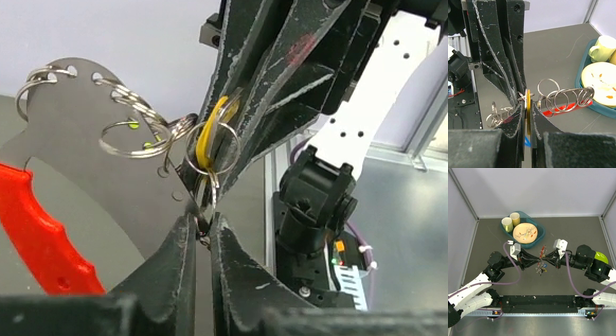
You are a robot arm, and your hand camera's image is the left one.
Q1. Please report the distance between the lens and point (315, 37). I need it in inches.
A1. 5.5 inches.

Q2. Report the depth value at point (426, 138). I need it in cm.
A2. 80.9 centimetres.

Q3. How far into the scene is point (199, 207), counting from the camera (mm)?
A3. 144 millimetres.

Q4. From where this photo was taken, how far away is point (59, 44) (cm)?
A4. 74.9 centimetres.

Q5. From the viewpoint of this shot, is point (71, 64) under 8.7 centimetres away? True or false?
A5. False.

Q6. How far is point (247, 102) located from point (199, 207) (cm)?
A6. 3.9 centimetres.

